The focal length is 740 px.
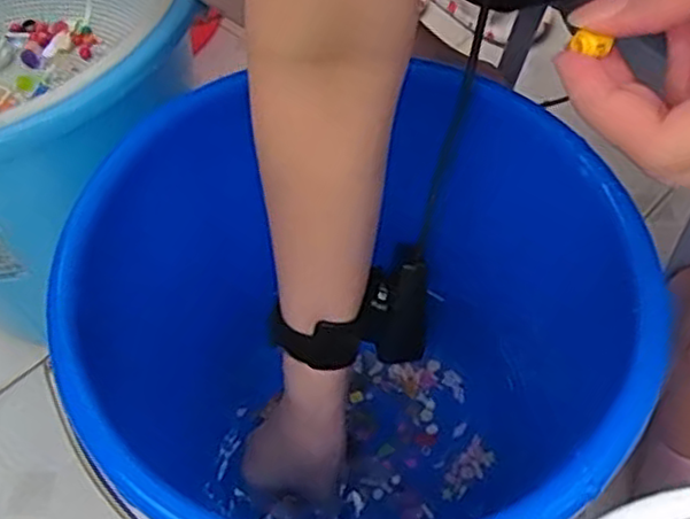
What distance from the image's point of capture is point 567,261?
50.0cm

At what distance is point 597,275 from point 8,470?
0.493 metres

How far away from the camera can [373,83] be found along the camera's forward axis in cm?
33.5

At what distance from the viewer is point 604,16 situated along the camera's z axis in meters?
0.223

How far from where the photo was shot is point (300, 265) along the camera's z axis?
38.7 cm

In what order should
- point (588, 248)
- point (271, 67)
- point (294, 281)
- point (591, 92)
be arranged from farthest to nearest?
point (588, 248), point (294, 281), point (271, 67), point (591, 92)

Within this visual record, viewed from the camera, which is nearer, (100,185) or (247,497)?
(100,185)

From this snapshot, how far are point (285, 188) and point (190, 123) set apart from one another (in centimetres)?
11.4

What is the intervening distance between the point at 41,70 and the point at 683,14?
544 mm

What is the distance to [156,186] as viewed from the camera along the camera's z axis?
0.427 m

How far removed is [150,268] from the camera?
1.415 ft

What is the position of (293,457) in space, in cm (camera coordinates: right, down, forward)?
(-3.4, 12.8, 48.7)

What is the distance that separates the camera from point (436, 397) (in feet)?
2.026

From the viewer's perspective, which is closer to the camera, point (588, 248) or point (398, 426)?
point (588, 248)

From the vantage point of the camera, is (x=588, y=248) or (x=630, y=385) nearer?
(x=630, y=385)

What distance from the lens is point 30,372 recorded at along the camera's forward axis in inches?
26.11

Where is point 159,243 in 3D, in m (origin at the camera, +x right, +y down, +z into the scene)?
(-0.110, -0.009, 0.433)

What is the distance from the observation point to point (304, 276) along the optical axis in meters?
0.391

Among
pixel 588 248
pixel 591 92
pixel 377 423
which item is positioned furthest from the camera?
pixel 377 423

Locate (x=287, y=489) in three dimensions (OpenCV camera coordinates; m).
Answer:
(-0.039, 0.155, 0.508)

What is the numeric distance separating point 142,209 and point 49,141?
2.92 inches

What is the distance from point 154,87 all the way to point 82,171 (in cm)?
7.2

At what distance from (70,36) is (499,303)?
43.0cm
